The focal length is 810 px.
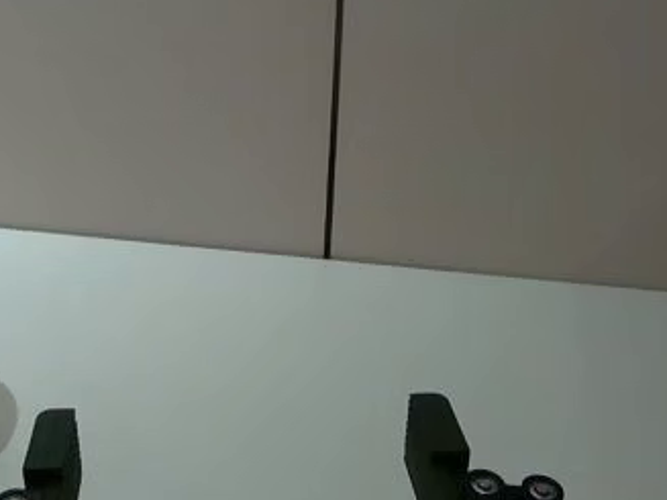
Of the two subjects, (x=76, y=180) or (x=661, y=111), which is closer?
(x=661, y=111)

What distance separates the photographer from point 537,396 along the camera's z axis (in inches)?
18.12

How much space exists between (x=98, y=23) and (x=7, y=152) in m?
0.120

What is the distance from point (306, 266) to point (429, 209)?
8.9 cm

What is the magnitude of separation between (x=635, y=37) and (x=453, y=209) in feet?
0.477

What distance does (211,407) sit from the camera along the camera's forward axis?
16.87 inches

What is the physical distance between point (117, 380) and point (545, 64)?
30.3cm

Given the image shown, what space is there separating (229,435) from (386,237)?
0.190 m

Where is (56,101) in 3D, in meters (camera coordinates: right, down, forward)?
(-0.183, -0.098, 0.508)

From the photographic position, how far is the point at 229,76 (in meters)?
0.493

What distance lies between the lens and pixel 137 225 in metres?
0.555

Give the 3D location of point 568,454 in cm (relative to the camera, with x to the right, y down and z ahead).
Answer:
(11.5, 10.1, 42.8)

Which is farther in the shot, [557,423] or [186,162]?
[186,162]

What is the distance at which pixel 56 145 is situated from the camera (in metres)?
0.526

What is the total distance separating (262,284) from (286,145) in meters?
0.092

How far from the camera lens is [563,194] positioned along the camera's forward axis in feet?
1.705

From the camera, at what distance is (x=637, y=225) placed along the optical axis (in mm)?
527

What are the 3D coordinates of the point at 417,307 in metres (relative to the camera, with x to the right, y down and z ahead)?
(0.050, 0.035, 0.518)

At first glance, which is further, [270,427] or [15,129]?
[15,129]

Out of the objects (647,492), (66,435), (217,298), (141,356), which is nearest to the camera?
(66,435)

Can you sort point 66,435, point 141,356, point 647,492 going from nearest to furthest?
point 66,435, point 647,492, point 141,356

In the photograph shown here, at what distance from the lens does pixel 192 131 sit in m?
0.514

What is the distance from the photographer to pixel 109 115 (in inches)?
20.18
